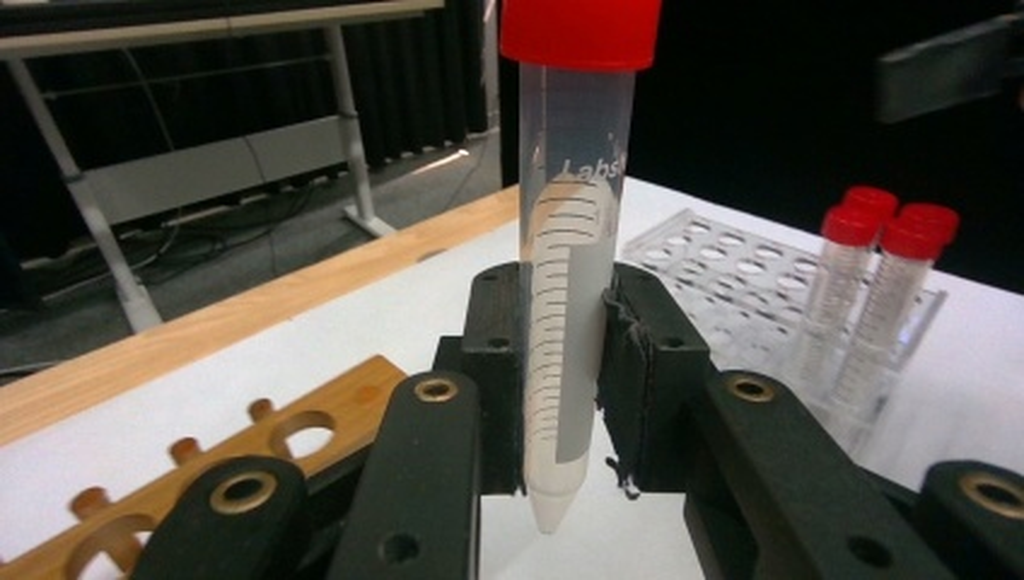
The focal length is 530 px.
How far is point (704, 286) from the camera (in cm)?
29.6
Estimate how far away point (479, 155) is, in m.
2.471
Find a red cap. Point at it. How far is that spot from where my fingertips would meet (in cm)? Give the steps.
Where the fingertips would meet: pixel (556, 325), depth ≈ 11.4 cm
Red cap: pixel (592, 35), depth ≈ 6.6 cm
Ahead = object depth − fingertip depth = 6.6 − 11.4 = -4.8 cm
Right of the fingertips ≈ 0.1 cm
Down from the fingertips ≈ -4.0 cm
Distance = √(ahead² + right² + down²) = √((-4.8)² + 0.1² + (-4.0)²) = 6.2 cm
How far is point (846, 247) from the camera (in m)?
0.233
